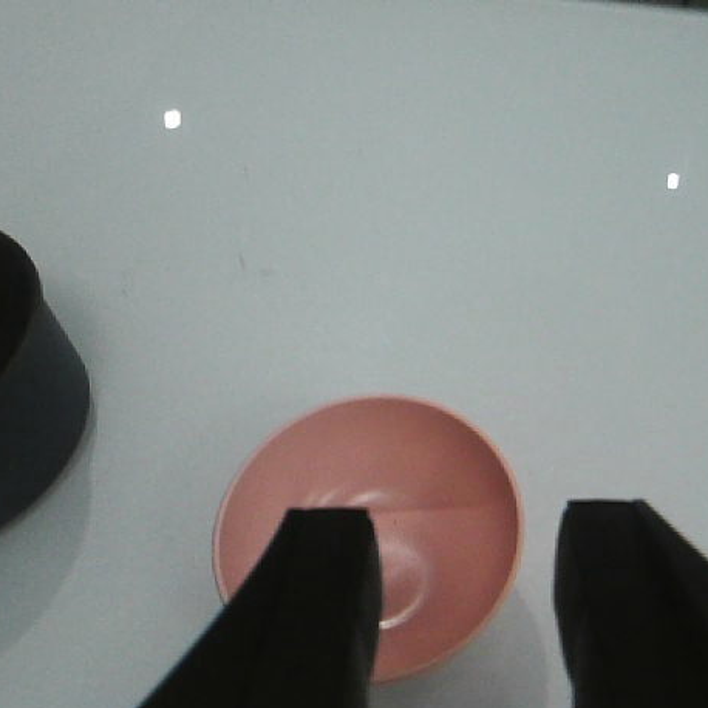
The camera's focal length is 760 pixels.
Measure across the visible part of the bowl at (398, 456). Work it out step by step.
Actual size ≈ 13.1 cm
Edges: (251, 459), (506, 595)
Size in pixels = √((506 − 251)² + (595 − 459)²) = 289 px
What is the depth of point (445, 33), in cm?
70.6
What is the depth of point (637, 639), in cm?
8.0
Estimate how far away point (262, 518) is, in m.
0.358
